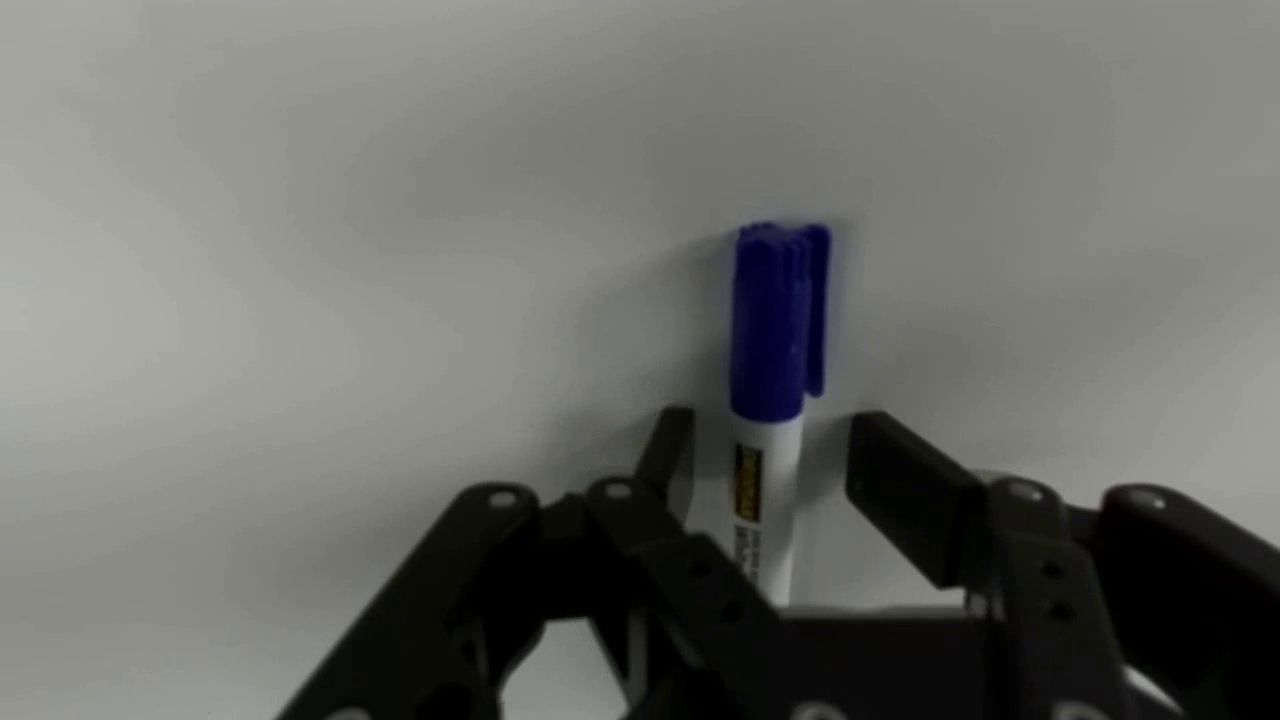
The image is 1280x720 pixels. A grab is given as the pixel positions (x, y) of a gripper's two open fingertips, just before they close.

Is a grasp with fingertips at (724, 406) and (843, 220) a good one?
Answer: No

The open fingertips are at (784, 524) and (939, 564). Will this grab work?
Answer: No

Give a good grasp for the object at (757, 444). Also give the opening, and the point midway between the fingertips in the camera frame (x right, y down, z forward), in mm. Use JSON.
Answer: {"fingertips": [[675, 405], [871, 404]], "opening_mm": 43, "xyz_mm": [28, 9, 161]}

